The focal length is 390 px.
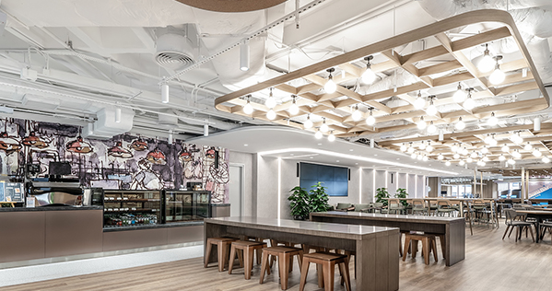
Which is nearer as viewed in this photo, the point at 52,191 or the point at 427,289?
the point at 427,289

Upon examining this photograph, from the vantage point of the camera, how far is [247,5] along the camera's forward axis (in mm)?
2429

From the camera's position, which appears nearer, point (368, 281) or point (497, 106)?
point (368, 281)

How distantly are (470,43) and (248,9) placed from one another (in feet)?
7.95

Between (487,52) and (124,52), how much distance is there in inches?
164

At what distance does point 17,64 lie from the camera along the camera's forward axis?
17.8ft

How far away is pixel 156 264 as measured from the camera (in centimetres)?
718

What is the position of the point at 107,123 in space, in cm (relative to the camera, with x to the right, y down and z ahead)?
(-343, -45, 799)

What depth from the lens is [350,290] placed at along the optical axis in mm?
5249

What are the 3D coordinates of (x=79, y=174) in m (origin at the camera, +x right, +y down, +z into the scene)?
(-5.09, 0.73, 10.27)

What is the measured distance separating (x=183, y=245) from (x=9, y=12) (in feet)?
23.3

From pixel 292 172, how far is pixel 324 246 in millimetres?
9620

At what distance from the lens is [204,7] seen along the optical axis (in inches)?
96.9

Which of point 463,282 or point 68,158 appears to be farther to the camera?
point 68,158

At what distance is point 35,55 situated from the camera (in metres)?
6.11

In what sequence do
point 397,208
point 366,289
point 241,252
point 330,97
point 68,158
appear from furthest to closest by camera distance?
point 397,208 → point 68,158 → point 241,252 → point 330,97 → point 366,289

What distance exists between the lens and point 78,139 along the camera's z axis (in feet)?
33.9

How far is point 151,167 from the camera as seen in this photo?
11.8 m

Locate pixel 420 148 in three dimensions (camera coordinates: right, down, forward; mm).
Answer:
(4154, 74, 11275)

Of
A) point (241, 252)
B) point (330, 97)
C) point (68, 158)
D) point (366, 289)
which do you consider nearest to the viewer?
point (366, 289)

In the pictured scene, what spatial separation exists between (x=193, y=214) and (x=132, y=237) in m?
1.92

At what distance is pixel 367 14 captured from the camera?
4.07 metres

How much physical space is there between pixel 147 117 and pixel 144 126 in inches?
45.5
